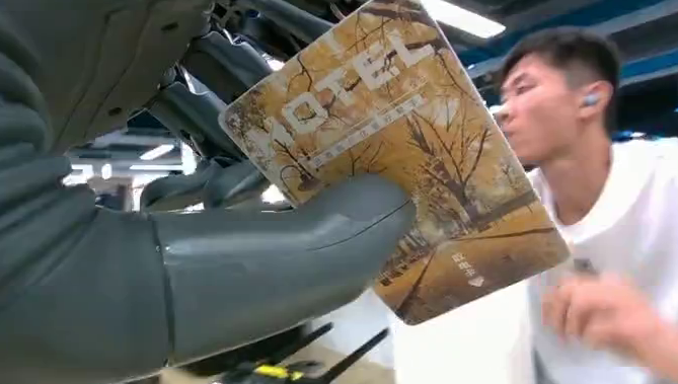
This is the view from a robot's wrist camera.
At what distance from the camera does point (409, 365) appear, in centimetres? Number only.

39.9

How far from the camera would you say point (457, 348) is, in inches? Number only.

17.2

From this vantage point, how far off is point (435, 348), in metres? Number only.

0.420

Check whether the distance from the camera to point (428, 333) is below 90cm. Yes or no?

yes

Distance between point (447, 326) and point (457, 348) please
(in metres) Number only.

0.029

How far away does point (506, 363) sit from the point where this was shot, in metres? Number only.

0.484

